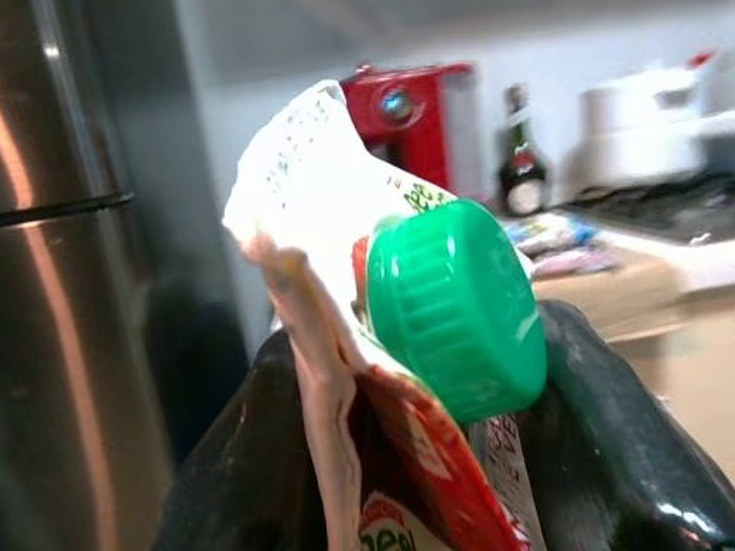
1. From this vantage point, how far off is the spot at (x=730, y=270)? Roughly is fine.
58 cm.
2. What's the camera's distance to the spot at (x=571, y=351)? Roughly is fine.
7 cm.
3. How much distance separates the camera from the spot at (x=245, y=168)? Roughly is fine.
7 cm.
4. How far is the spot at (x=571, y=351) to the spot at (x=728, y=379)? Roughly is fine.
66 cm.
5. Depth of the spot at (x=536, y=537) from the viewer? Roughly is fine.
7 cm.
